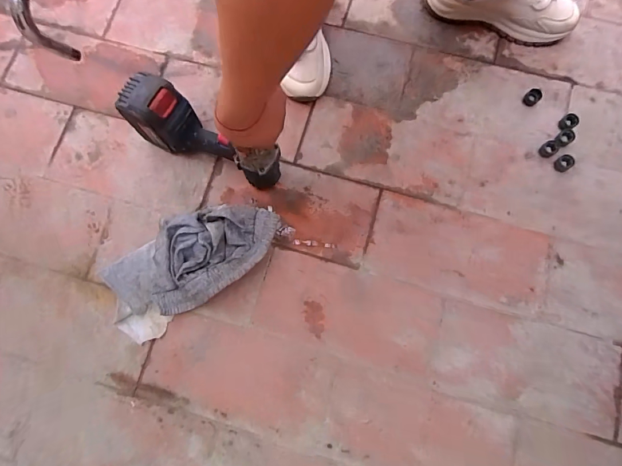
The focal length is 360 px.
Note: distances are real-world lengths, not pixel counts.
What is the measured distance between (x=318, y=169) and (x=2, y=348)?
618mm

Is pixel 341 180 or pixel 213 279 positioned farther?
pixel 341 180

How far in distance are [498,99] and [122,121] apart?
710 millimetres

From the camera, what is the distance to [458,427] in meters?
0.560

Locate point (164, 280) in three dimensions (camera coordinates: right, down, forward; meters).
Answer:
(-0.244, 0.079, 0.596)

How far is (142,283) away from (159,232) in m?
0.089

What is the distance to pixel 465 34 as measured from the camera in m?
0.699

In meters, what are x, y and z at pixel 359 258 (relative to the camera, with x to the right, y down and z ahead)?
(0.084, 0.044, 0.616)

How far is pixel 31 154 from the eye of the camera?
0.671 m

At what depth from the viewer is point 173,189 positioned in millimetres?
648

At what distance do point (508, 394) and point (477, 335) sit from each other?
0.100 m

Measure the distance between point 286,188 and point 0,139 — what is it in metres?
0.554

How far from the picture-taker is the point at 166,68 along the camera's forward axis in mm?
696

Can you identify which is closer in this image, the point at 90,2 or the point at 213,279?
the point at 213,279

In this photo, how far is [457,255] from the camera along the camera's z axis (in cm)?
61.1

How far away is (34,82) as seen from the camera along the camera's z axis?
2.308 ft

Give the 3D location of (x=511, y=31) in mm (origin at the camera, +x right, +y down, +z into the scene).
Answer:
(375, -376, 670)

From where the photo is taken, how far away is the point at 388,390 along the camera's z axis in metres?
0.577

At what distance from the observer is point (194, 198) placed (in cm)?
63.8

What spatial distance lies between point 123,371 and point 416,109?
2.261ft
